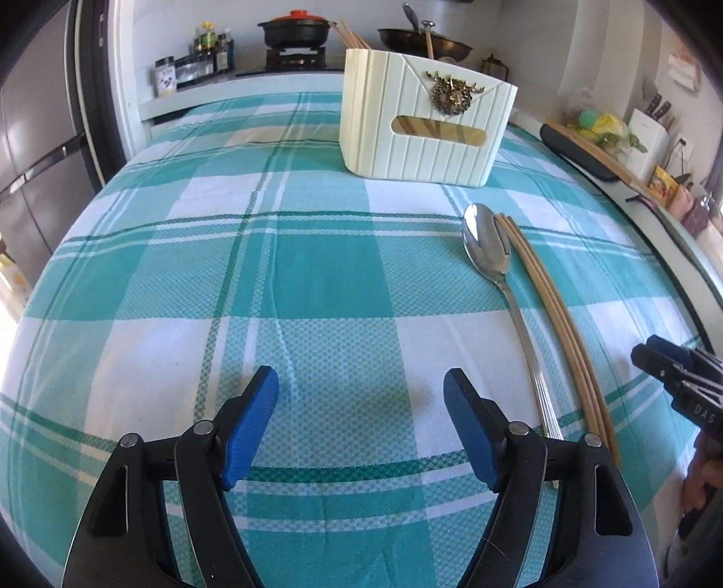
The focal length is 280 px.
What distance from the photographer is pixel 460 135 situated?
21.7 centimetres

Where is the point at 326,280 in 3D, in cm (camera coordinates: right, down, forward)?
(-1.9, -1.1, 16.2)

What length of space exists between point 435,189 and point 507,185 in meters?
0.122

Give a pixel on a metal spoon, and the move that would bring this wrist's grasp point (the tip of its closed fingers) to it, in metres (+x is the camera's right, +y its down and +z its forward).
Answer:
(488, 253), offset (0.090, -0.067, 0.047)

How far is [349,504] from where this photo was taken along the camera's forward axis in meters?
0.089

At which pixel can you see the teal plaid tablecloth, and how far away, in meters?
[316,271], 0.166 meters

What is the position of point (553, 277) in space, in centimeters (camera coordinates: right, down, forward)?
(16.1, -1.9, 19.0)

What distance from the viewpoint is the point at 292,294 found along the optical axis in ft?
0.503

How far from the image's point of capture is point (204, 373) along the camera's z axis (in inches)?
4.60

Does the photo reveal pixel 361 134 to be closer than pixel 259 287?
No

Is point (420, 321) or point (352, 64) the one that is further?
point (352, 64)

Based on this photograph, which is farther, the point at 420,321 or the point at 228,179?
the point at 228,179

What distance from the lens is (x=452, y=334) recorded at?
5.74 inches

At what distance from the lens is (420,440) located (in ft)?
0.358

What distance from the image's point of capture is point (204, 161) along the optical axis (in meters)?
0.262

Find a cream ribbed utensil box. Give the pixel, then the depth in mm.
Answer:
(424, 121), 205 mm

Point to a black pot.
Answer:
(294, 32)

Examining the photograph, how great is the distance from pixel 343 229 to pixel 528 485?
182mm

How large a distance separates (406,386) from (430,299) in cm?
5.8

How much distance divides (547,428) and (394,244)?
15.1cm

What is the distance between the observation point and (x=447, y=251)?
0.191 meters
